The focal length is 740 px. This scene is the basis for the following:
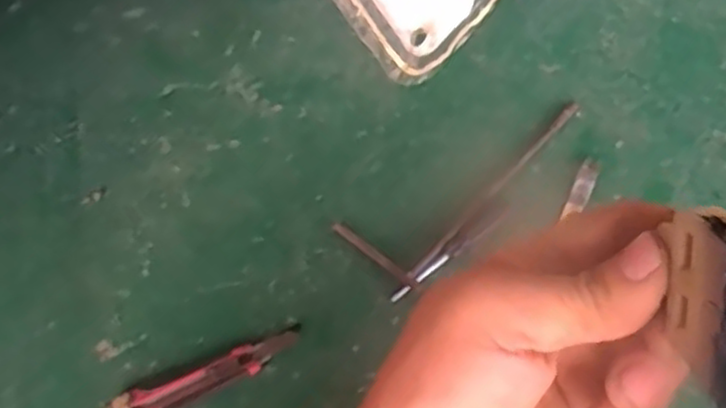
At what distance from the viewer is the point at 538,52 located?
0.870 meters

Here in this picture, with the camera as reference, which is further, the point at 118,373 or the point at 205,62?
the point at 205,62

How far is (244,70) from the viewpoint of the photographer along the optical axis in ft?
2.936

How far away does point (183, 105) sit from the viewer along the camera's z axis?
0.879 m

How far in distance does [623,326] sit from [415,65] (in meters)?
0.583

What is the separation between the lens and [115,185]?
82.7 centimetres

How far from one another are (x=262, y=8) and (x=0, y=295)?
0.441m

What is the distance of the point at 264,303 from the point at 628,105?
45.3cm

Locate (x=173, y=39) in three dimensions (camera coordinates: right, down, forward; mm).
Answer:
(-230, -201, 926)

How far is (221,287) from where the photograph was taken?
0.761 m

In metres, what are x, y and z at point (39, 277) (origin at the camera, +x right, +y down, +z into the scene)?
(-0.323, 0.074, 0.778)

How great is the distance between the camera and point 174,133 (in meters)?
0.860

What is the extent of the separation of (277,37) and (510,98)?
0.293m

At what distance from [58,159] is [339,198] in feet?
1.057

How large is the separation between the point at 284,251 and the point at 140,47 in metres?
0.341

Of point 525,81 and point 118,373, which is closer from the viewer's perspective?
point 118,373

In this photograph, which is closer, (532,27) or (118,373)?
(118,373)

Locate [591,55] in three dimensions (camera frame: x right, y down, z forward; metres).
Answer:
(0.274, -0.178, 0.863)

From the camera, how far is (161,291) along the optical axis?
2.509 feet

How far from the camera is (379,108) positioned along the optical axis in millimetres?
849

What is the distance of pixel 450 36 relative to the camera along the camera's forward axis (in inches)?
30.11
